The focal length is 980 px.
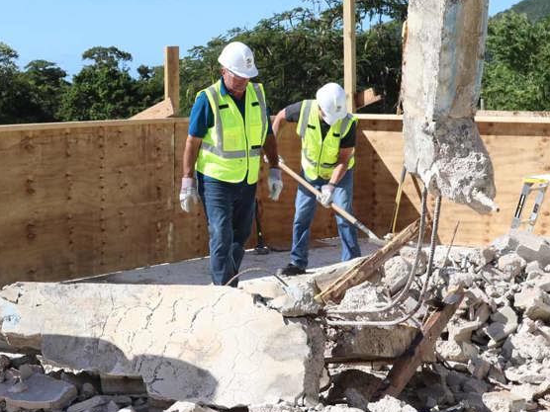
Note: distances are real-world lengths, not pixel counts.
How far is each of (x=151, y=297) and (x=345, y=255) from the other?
13.0 ft

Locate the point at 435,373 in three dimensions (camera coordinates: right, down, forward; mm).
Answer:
(859, 905, 5401)

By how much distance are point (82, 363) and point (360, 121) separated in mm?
7392

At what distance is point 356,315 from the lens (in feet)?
16.5

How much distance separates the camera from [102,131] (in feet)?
30.3

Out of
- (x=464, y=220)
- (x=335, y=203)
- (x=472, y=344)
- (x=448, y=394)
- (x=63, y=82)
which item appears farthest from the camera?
(x=63, y=82)

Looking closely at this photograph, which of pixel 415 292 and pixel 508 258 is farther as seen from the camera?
pixel 508 258

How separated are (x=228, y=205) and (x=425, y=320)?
201cm

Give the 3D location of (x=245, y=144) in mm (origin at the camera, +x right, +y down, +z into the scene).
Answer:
(-204, -425, 6812)

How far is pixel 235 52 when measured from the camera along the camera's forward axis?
6734 millimetres

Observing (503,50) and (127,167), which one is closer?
(127,167)

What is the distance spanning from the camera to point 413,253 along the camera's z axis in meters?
7.11

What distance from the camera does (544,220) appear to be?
34.4ft

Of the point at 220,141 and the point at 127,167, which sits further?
the point at 127,167

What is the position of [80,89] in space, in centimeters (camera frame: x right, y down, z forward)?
(-495, -298, 2469)

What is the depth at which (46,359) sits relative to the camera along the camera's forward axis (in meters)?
4.69

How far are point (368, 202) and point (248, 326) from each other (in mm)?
7174

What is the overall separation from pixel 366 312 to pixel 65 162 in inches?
193

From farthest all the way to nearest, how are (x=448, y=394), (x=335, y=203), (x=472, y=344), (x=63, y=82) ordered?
1. (x=63, y=82)
2. (x=335, y=203)
3. (x=472, y=344)
4. (x=448, y=394)

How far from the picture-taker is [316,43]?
24.8 meters

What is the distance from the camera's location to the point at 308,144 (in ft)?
29.3

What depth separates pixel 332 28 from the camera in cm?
2514

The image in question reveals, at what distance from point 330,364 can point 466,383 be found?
0.94m
